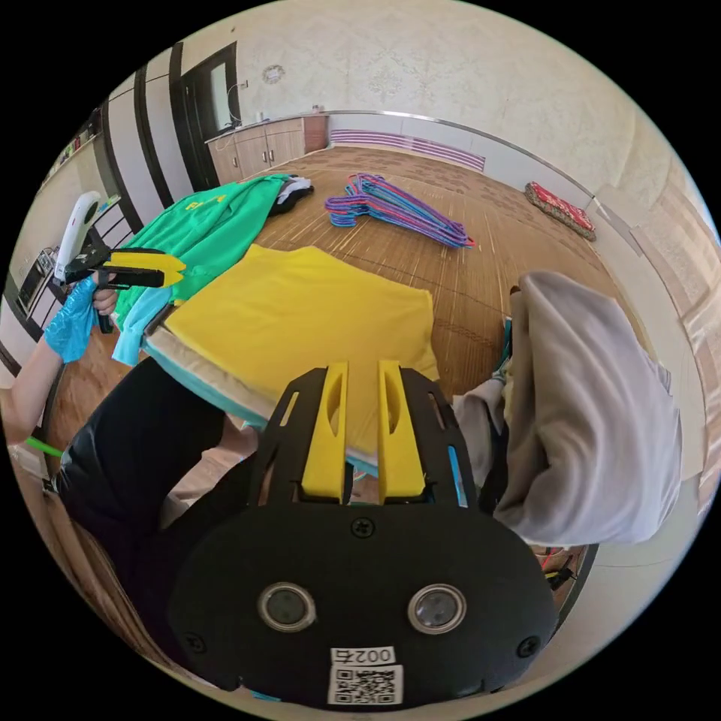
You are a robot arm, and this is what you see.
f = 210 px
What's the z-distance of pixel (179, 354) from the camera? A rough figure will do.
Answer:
about 24 cm
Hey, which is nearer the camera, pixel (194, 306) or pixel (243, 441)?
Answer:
pixel (194, 306)
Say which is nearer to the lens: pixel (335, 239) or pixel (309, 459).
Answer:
pixel (309, 459)
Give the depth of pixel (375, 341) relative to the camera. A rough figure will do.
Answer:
about 26 cm
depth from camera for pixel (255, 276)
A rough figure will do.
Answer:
about 31 cm
